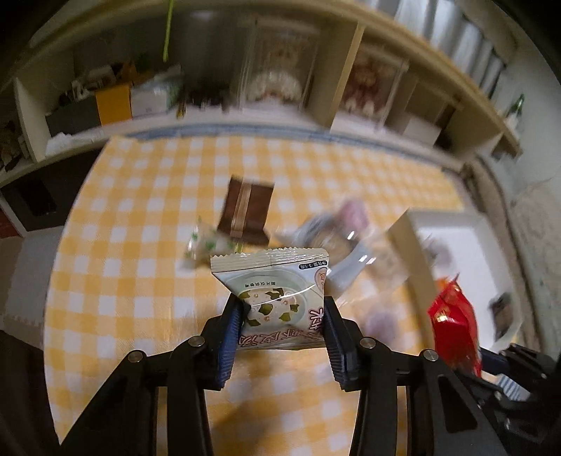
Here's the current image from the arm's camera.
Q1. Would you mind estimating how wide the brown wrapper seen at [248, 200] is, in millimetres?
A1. roughly 50 mm

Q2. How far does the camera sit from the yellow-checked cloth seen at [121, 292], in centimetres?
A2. The depth is 17.2 cm.

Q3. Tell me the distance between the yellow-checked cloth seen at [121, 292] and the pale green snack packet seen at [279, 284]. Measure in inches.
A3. Straight line: 6.6 in.

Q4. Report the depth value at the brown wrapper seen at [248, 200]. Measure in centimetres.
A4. Roughly 25.6 cm.

